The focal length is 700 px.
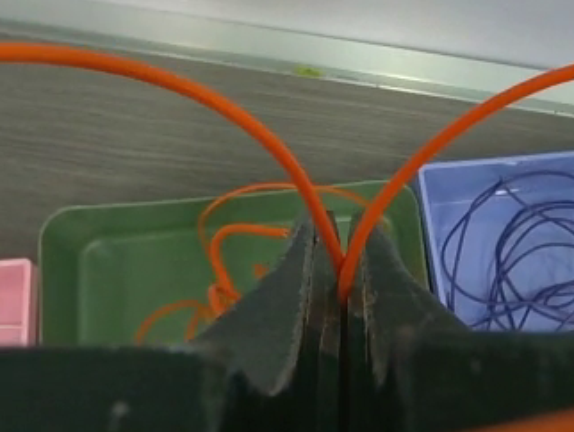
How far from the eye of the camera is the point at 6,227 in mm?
406

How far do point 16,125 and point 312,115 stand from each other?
173 millimetres

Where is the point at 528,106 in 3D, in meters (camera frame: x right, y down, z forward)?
(0.153, -0.069, 0.426)

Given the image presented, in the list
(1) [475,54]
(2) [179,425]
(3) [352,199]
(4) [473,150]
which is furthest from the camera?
(1) [475,54]

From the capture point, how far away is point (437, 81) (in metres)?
0.433

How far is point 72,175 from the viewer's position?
0.413 m

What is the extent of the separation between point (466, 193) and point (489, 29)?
10.7 centimetres

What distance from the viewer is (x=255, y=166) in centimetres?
41.2

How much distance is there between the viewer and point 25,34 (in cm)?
44.3

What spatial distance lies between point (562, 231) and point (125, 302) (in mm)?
247

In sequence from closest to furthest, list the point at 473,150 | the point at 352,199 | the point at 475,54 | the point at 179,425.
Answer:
1. the point at 179,425
2. the point at 352,199
3. the point at 473,150
4. the point at 475,54

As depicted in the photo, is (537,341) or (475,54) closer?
(537,341)

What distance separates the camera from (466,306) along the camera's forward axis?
1.260 feet

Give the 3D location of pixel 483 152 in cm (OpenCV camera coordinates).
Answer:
(11.9, -3.8, 41.3)

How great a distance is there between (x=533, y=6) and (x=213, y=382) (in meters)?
0.391

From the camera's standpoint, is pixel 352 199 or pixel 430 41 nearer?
pixel 352 199

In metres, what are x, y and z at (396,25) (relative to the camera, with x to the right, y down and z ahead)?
(0.069, -0.119, 0.425)

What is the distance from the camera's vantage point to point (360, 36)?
17.49 inches

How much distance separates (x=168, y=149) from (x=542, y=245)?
22.2 centimetres

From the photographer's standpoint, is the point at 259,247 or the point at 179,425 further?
the point at 259,247

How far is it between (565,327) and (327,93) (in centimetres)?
19.2

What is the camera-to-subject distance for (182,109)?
1.386 feet

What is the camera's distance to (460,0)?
15.17 inches
